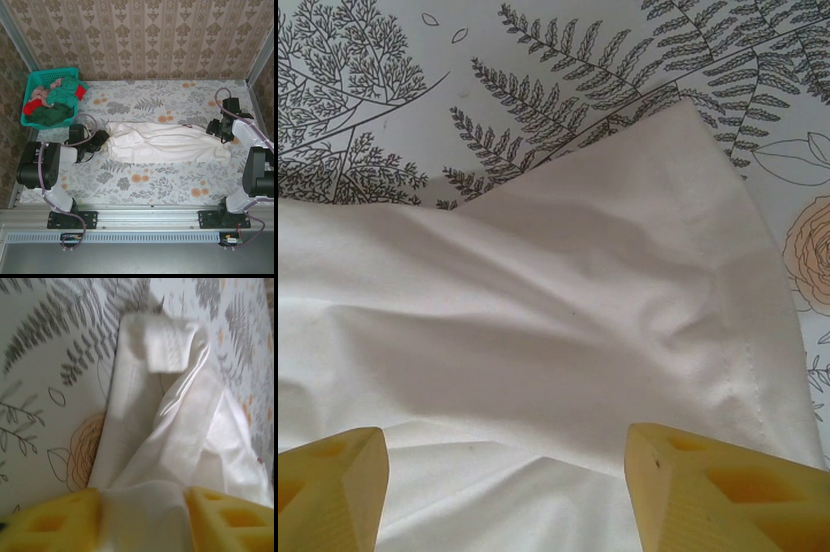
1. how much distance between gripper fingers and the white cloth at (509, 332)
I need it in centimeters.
6.6 centimetres
